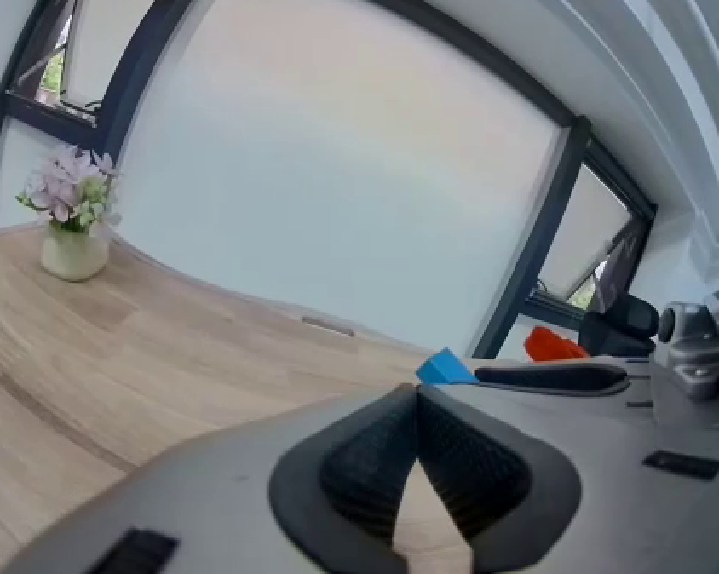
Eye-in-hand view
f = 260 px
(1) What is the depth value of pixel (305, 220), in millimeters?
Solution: Approx. 834 mm.
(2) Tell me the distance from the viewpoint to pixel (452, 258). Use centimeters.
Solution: Approx. 93.8 cm.
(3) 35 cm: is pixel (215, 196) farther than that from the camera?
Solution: Yes.
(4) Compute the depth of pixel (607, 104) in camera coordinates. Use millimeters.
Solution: Approx. 538 mm.
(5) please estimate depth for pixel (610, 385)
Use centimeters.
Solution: Approx. 9.8 cm.
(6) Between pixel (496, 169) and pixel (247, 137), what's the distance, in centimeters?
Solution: Approx. 90.3 cm.
